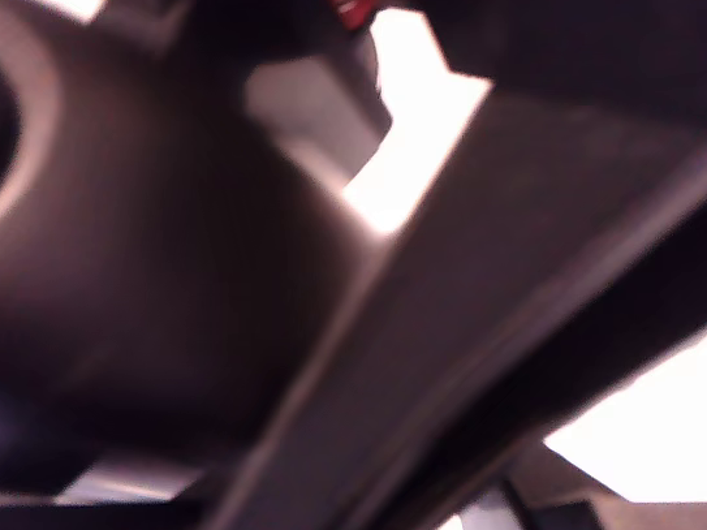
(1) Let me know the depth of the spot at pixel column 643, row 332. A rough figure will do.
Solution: Approximately 65 millimetres.
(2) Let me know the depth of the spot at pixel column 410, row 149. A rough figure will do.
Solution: Approximately 290 millimetres.
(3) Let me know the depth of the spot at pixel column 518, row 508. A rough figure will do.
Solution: Approximately 77 millimetres.
